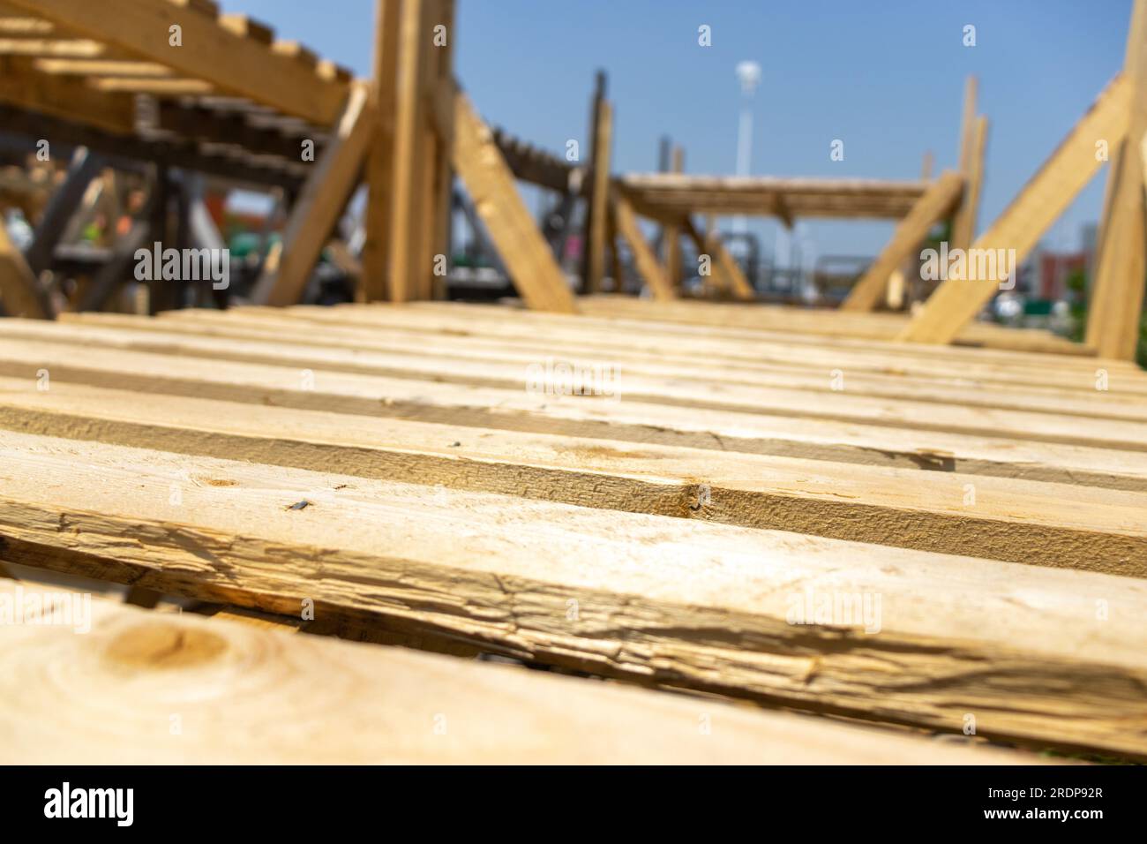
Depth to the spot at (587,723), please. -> I'd estimate 1.24 metres.
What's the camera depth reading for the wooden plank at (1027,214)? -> Somewhere near 2.83 metres.
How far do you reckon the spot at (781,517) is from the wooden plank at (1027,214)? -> Straight line: 1.61 metres.
